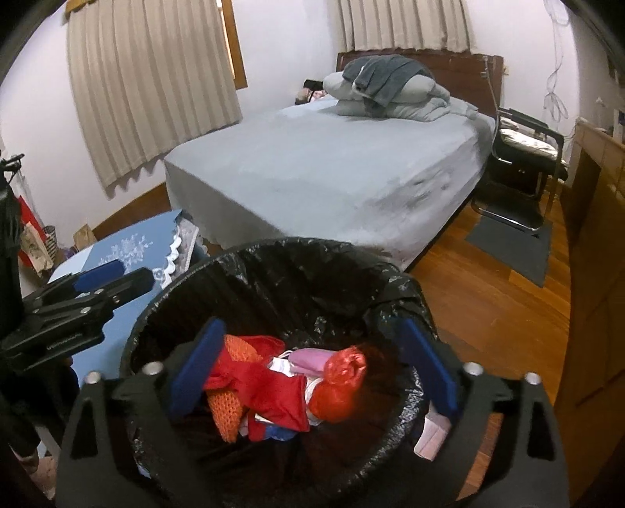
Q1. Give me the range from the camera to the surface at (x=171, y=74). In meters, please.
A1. 1.380 m

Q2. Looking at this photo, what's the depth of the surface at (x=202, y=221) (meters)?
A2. 1.180 m

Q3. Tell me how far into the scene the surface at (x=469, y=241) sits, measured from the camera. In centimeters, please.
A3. 98.7 cm

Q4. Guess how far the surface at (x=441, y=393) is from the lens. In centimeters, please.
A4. 7.3 cm

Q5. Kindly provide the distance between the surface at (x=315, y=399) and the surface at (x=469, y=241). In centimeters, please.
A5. 109.0 cm

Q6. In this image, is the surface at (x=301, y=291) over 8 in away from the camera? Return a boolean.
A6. True

